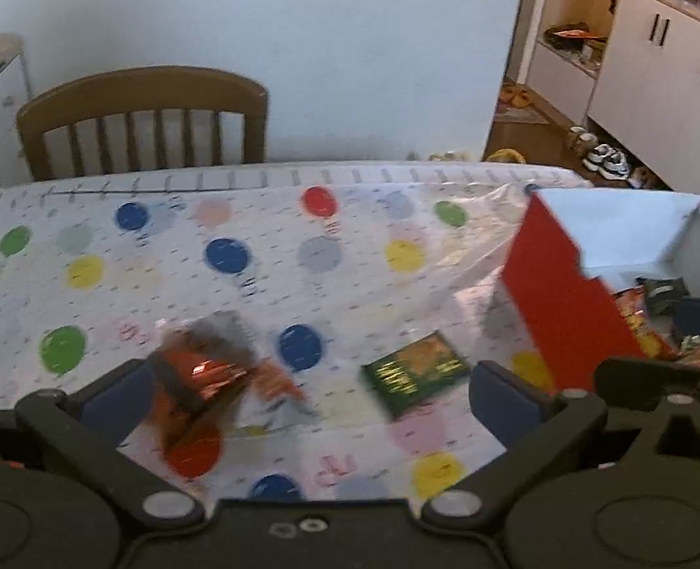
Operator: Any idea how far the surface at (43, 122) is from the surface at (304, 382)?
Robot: 0.660 meters
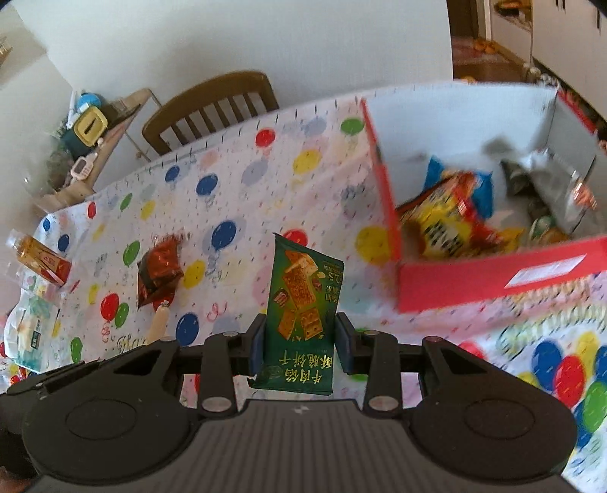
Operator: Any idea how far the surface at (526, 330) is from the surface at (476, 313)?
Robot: 0.058 meters
